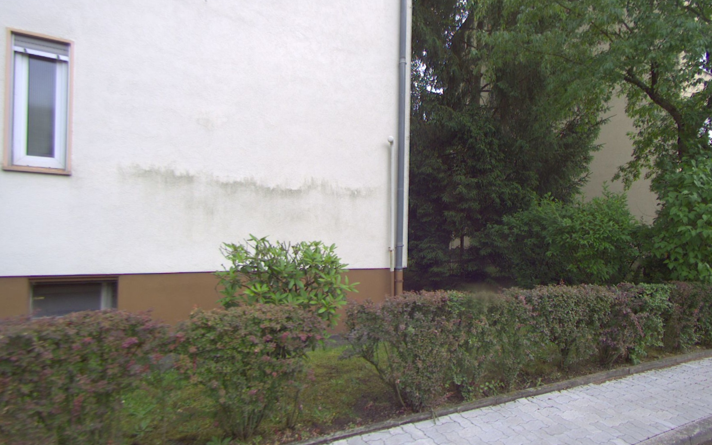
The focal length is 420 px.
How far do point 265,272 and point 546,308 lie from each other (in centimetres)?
263

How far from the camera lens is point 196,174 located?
17.3 feet

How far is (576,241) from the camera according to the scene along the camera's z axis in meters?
5.89

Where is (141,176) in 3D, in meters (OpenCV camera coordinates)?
(-2.47, -0.51, 5.00)

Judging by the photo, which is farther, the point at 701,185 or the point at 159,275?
the point at 701,185

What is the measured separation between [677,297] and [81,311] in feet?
30.7

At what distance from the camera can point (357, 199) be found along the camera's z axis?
20.8 ft

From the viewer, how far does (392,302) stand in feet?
21.2

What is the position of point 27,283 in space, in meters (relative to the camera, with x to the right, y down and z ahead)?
(-3.85, 0.69, 5.10)

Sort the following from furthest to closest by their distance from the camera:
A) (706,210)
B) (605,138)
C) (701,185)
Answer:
1. (605,138)
2. (701,185)
3. (706,210)

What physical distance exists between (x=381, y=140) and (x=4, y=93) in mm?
4459

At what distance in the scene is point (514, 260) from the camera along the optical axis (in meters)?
8.11

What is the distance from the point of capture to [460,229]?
10224 mm

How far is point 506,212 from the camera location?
815 centimetres

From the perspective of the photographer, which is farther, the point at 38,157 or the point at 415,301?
the point at 415,301

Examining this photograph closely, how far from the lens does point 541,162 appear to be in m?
10.9

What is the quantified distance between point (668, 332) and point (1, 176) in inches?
311

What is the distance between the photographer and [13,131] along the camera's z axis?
15.0 ft

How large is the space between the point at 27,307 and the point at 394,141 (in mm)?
5021

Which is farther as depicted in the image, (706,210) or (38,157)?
(706,210)

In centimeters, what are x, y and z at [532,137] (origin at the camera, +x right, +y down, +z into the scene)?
(440, -203, 1046)

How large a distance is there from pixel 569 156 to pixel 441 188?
16.7 ft

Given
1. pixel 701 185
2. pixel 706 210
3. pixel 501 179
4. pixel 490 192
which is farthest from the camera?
pixel 501 179
